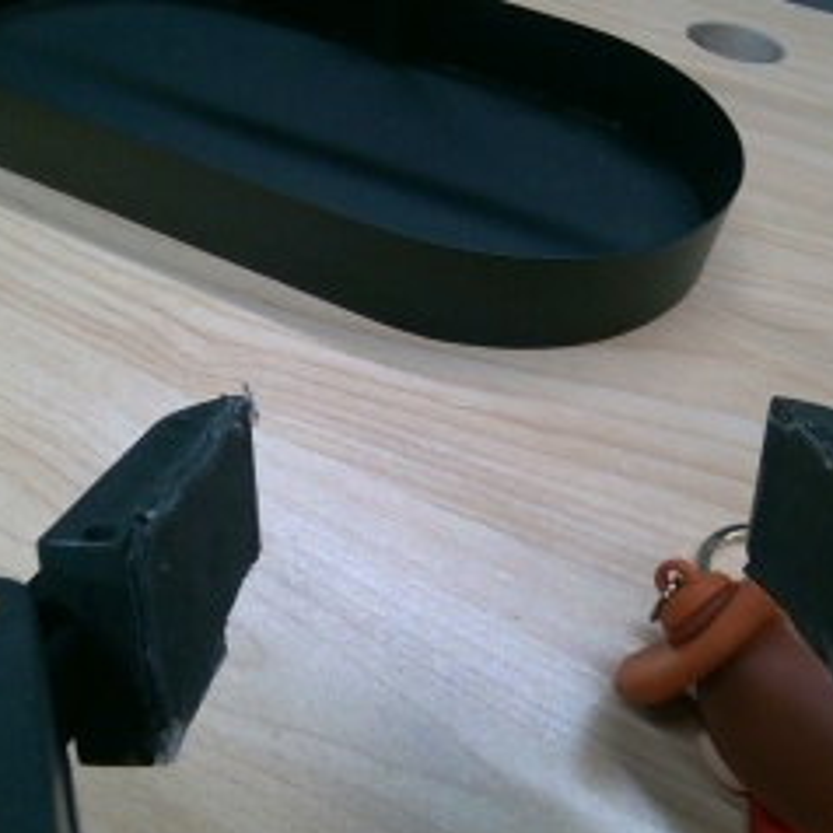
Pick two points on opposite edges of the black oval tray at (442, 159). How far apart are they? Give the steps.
Physical size ~ 22.0 cm
Opposite edges: (22, 173), (740, 173)
Size in the image = 740 - 22 = 718 px
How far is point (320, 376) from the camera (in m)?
0.19
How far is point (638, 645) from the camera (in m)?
0.15
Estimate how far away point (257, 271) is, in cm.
21.4
